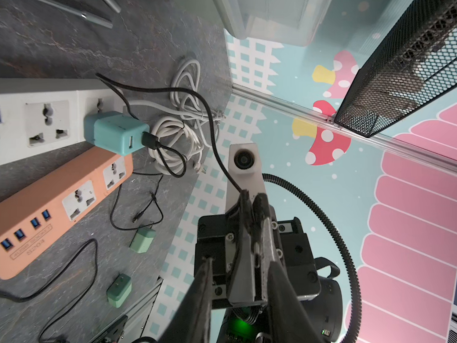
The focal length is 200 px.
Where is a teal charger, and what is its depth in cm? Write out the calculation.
Position in the image: (115, 133)
Opposite edges: (107, 149), (121, 113)
Apparent size = sqrt((121 - 107)**2 + (149 - 113)**2) = 39 px
Actual size ~ 4.1 cm
Distance from the camera = focal length * actual size / apparent size = 200 * 4.1 / 39 = 21.0 cm
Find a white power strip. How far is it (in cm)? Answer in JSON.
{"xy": [5, 124], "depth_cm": 14.2}
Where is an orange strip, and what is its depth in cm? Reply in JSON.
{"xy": [37, 223], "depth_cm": 18.8}
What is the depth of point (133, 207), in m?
0.391
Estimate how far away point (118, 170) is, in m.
0.271
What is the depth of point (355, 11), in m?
0.411
